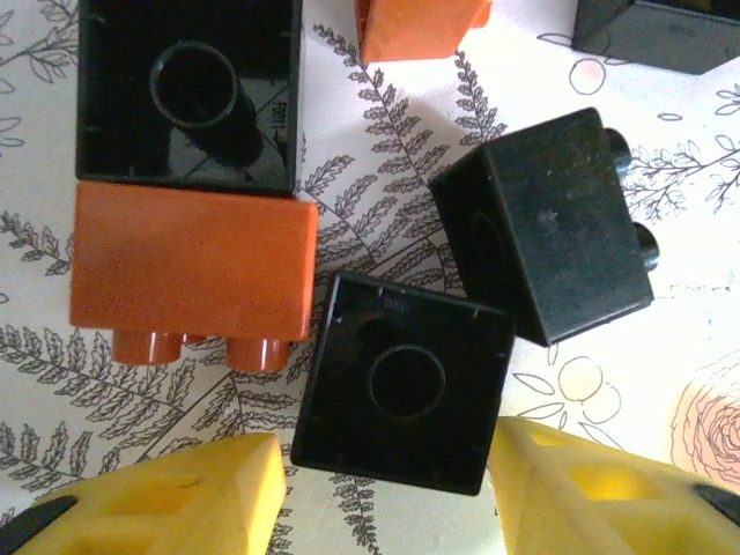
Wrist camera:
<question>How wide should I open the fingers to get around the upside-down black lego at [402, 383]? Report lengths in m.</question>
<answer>0.031 m</answer>
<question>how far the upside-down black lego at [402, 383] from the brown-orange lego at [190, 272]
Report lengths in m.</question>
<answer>0.037 m</answer>
